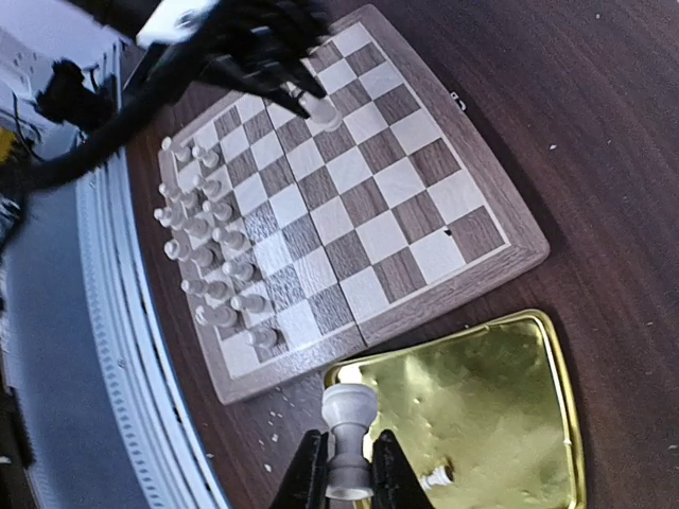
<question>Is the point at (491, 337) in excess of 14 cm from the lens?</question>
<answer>yes</answer>
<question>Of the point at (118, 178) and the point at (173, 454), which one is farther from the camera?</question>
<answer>point at (118, 178)</answer>
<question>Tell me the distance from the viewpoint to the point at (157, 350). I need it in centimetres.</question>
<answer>34.5</answer>
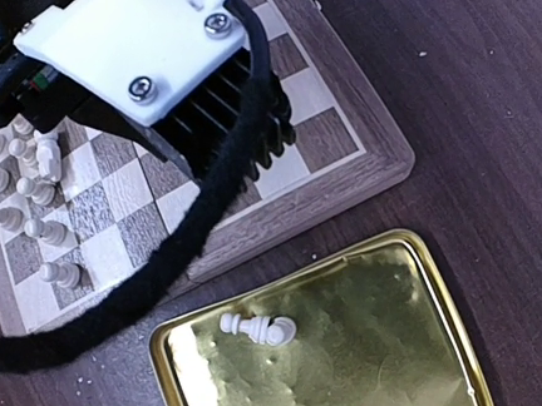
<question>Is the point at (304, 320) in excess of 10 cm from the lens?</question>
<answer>yes</answer>
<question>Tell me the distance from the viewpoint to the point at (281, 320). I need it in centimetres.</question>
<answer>23.3</answer>
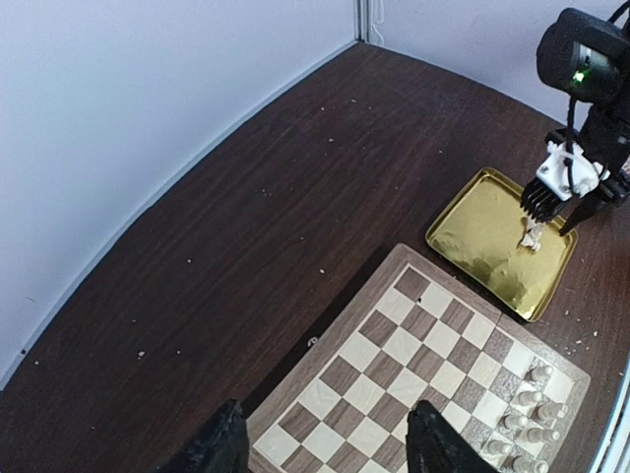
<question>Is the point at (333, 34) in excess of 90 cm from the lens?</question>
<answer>no</answer>
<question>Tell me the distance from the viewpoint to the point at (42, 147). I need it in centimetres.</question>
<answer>30.5</answer>
